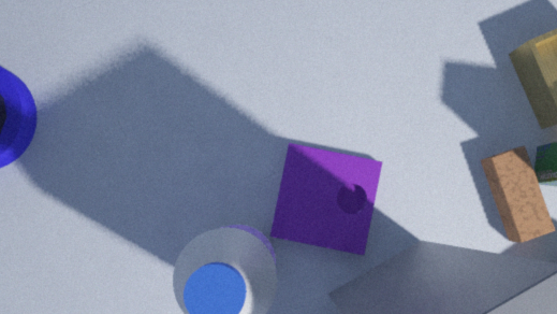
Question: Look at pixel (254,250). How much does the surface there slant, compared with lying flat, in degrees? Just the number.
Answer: 64

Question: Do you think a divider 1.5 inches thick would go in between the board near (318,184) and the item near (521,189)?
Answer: yes

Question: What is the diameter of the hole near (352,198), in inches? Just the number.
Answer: 1.0

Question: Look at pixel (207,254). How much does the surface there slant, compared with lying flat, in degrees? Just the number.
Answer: 63

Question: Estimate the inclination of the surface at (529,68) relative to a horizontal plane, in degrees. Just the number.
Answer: 90

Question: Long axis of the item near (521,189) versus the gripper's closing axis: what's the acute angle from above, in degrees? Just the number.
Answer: 71

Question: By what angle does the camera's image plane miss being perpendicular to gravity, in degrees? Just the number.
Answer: 7

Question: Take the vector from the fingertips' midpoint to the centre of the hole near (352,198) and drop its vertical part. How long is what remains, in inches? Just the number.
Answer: 2.8

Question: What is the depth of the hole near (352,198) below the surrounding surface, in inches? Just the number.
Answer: 0.4

